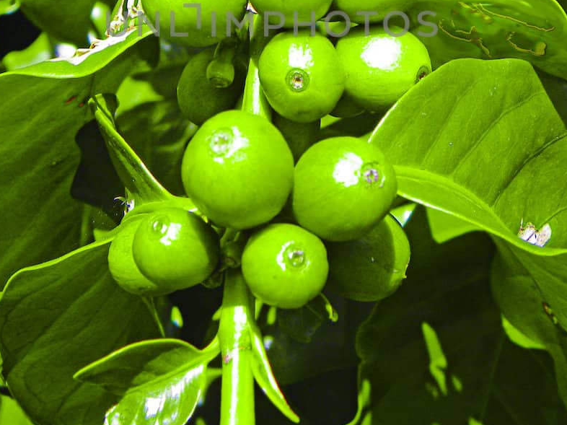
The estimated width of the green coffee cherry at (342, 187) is 0.014 metres.
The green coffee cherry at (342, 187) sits 0.187 metres from the camera.
